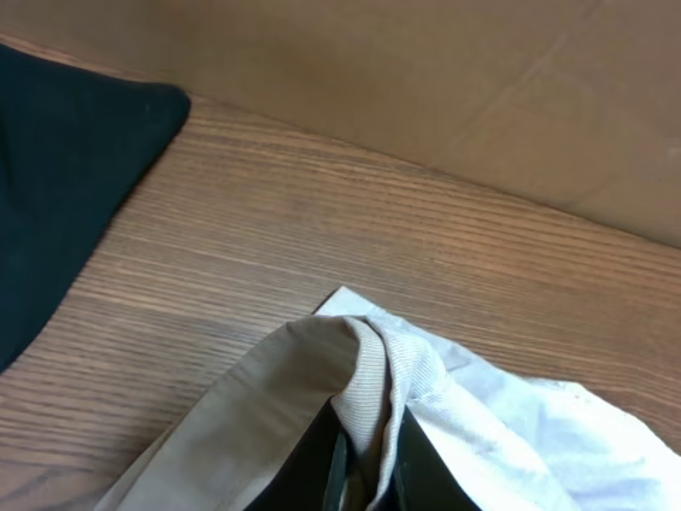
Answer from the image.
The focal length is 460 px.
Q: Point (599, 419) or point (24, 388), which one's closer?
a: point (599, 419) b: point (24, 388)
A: b
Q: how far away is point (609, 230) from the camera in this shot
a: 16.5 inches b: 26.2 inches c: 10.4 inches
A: a
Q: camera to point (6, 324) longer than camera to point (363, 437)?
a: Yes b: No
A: a
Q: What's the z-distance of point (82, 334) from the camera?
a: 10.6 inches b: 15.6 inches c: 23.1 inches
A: a
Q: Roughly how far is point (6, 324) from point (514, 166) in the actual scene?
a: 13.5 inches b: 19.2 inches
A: a
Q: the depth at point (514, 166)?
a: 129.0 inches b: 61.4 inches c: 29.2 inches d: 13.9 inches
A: d
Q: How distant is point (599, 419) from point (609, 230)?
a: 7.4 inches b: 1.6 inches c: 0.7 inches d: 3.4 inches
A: a
